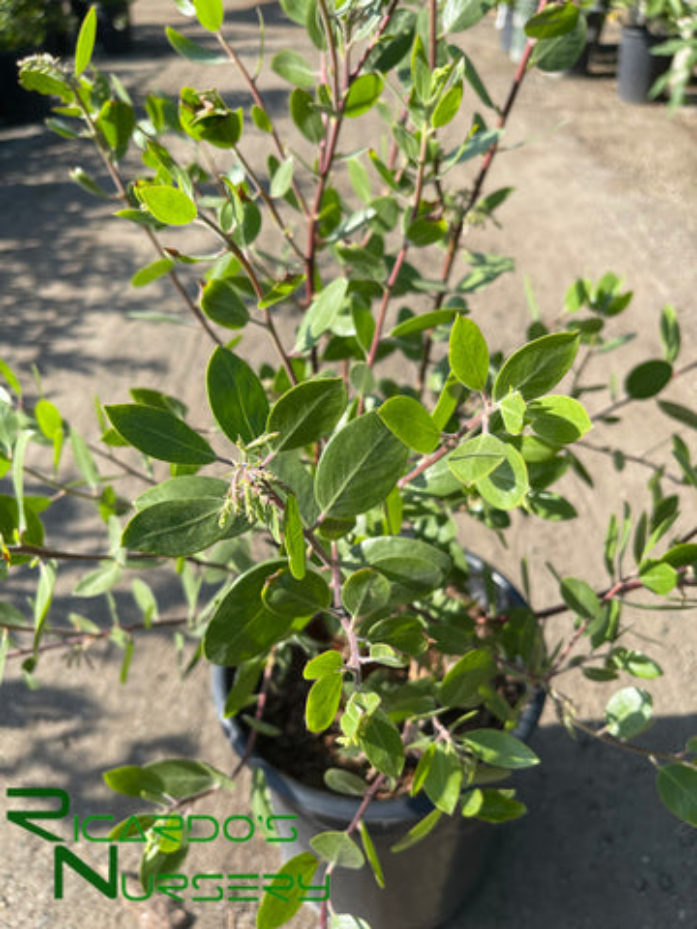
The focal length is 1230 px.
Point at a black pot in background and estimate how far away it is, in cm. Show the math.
Pixel: (637, 64)
Endpoints: (636, 101), (641, 26)
Span in the image = sqrt((641 - 636)^2 + (101 - 26)^2) = 75 px
Real span: about 25.0 cm
Depth = focal length * real span / span in the image = 1230 * 25.0 / 75 = 410.0 cm
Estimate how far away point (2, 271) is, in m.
2.969
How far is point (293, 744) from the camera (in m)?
1.385
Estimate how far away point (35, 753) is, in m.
1.773
